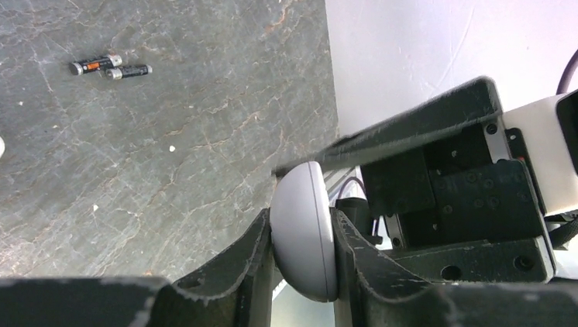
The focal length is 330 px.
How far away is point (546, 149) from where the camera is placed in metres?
0.16

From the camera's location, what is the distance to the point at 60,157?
273 millimetres

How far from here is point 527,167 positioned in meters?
0.16

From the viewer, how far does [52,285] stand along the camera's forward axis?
3.5 cm

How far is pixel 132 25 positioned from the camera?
1.068ft

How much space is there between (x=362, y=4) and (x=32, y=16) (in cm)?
62.0

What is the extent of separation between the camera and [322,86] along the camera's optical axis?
69.1cm

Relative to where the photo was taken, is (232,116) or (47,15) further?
(232,116)

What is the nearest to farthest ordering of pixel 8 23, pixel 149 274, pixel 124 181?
pixel 8 23
pixel 124 181
pixel 149 274

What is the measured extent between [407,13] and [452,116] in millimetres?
608

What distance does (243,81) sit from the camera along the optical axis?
18.49 inches

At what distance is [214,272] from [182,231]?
0.32 metres

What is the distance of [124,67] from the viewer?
0.31 m

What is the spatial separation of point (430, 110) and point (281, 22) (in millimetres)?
435

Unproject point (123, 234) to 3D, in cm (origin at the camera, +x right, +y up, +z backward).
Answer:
(-15.5, -6.7, -31.9)

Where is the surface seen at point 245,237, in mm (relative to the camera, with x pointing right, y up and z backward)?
(-14, -24, -107)

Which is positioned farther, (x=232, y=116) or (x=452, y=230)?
(x=232, y=116)

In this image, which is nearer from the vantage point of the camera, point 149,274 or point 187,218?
point 149,274

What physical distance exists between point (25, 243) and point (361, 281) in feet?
0.92

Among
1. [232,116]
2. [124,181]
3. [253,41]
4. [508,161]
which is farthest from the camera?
[253,41]

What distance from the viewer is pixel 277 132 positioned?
545mm

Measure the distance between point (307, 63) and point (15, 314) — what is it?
24.96 inches

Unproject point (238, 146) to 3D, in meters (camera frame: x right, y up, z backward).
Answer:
(-0.068, 0.023, -0.460)
